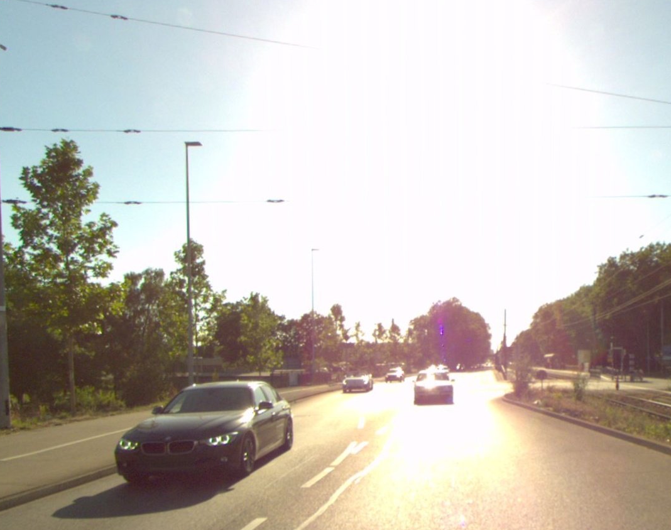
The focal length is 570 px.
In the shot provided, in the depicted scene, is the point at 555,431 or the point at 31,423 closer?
the point at 555,431

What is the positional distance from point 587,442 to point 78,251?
17.8m

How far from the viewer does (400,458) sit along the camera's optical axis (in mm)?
9913

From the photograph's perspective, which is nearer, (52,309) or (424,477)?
(424,477)

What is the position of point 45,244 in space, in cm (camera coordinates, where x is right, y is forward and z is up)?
(-858, 2023, 36)

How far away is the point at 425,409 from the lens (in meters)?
20.6

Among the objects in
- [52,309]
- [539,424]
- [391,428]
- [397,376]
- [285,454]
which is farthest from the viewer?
[397,376]

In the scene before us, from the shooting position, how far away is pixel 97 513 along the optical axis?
24.4ft

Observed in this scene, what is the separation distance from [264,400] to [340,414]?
34.8 ft

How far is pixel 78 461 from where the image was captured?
11192 millimetres

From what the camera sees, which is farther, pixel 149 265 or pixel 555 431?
pixel 149 265

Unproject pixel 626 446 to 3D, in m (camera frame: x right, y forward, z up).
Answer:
(5.07, 8.81, -3.09)

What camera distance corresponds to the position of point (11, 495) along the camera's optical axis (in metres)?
8.49

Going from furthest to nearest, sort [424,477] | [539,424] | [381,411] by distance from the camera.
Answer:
1. [381,411]
2. [539,424]
3. [424,477]

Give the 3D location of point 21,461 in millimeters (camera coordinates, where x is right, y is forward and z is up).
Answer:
(-5538, 11213, -3661)

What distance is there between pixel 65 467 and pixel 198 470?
381 cm

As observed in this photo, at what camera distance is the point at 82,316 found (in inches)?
770

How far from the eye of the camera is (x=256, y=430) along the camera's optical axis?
9458mm

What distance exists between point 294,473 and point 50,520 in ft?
10.9

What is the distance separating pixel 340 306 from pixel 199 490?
58082 millimetres

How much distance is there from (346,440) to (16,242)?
12.0 metres

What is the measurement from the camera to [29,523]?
7281 millimetres

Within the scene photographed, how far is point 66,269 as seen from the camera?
2049cm
